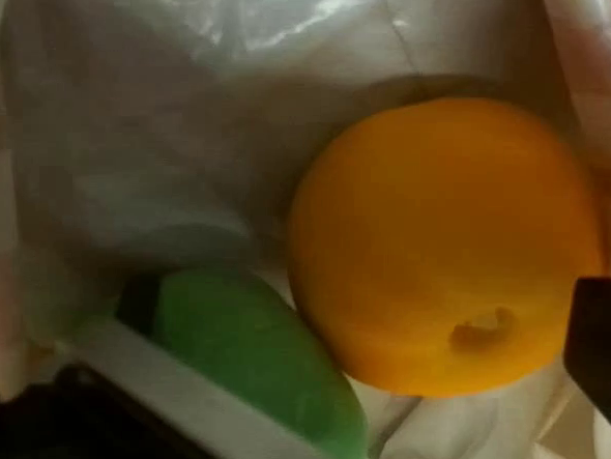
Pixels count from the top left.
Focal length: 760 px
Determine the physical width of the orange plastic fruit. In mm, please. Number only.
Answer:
72
